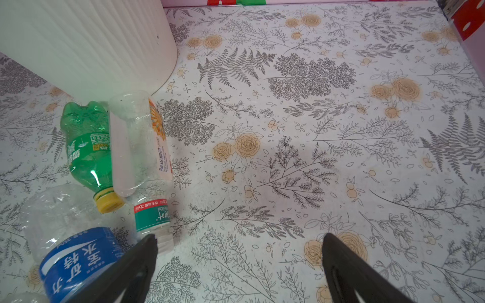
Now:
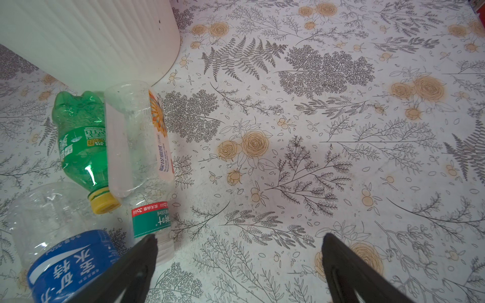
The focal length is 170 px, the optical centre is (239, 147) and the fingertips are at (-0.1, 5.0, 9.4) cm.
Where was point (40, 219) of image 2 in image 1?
[51, 218]
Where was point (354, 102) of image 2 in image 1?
[338, 103]
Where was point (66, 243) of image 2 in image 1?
[74, 238]
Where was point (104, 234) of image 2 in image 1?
[108, 231]
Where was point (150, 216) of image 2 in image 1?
[151, 212]
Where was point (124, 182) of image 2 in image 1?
[127, 182]
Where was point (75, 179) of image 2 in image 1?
[82, 182]
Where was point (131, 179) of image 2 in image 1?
[133, 179]
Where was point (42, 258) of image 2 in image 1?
[53, 252]
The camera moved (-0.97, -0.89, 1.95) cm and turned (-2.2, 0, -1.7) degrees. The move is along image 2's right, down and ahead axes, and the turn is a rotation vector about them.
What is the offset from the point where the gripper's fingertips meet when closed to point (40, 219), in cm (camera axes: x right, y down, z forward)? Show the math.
Same point in image 1: (51, 218)
Lens distortion: small
With the camera's turn undone = (51, 218) rotated by (2.2, 0, 1.7) degrees = (52, 205)
Parallax in y = 205 - 219 = -14 px
Pixels from centre = 205 - 147 = 58 px
Depth = (focal length * move down - pixels from centre * move ahead) / parallax = (170 * (-0.89) - 58 * 1.95) / (-14) = (-151.3 - 113.1) / (-14) = -264.4 / (-14) = 18.9 cm
Right of the camera: about -22.1 cm
Down from the camera: about 7.5 cm
Offset = (right, down, depth) - fingertips = (-22.1, 7.5, 18.9) - (-0.1, 5.0, 9.4) = (-22.0, 2.5, 9.5) cm
Is that point where the fingertips would close? no
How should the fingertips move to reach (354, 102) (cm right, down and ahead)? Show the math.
Same point in image 1: (338, 103)
Lens distortion: small
With the camera's turn undone = (338, 103) rotated by (2.2, 0, 1.7) degrees = (340, 99)
Parallax in x = 340 - 354 = -14 px
Pixels from centre = 340 - 239 = 101 px
Depth = (focal length * move right - pixels from centre * move ahead) / parallax = (170 * (-0.97) - 101 * 1.95) / (-14) = (-164.9 - 196.95) / (-14) = -361.85 / (-14) = 25.8 cm
Right of the camera: about 17.4 cm
Down from the camera: about -6.5 cm
Offset = (right, down, depth) - fingertips = (17.4, -6.5, 25.8) - (-0.1, 5.0, 9.4) = (17.5, -11.5, 16.4) cm
Is that point where the fingertips would close? no
